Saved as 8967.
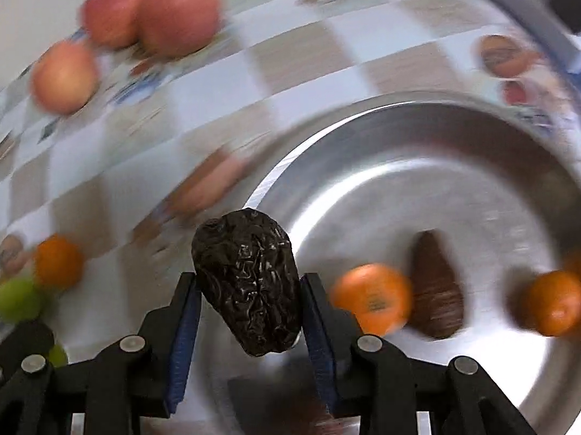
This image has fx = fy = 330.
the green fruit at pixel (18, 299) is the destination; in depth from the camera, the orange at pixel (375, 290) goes farther
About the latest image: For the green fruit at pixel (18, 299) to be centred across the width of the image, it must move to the right.
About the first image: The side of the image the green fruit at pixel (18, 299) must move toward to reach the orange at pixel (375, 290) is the right.
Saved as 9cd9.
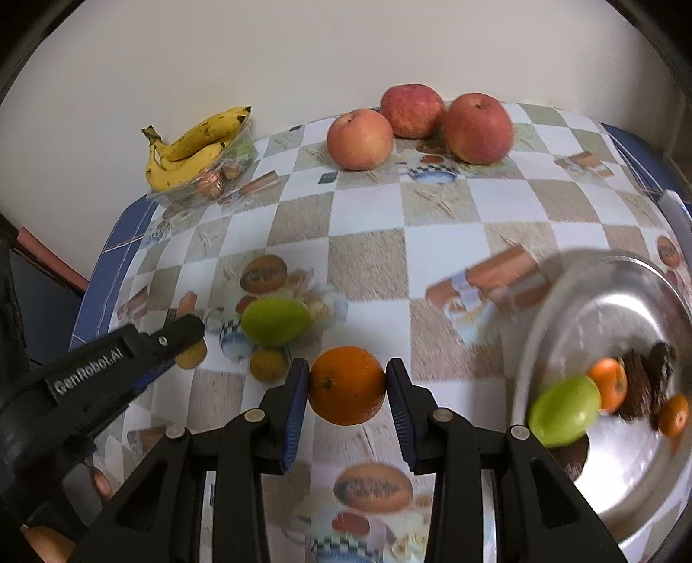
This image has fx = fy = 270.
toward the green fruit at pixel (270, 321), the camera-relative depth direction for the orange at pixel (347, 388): farther
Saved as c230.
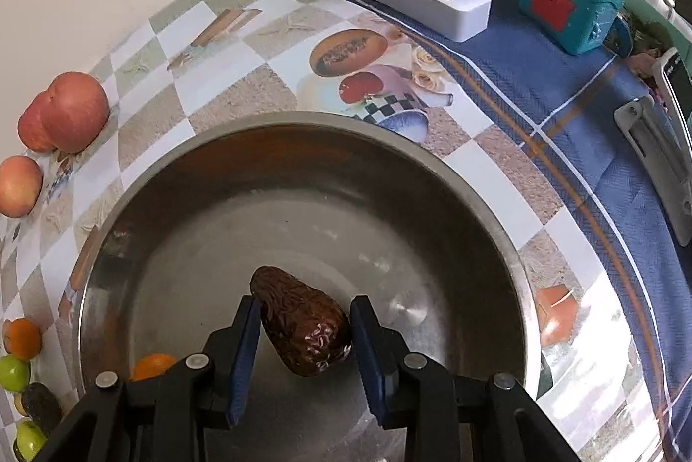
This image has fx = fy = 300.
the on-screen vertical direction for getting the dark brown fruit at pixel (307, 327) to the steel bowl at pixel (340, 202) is up
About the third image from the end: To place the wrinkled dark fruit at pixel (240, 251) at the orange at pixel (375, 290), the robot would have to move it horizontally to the right in the image.
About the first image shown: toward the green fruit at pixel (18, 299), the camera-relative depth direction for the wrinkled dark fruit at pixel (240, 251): farther
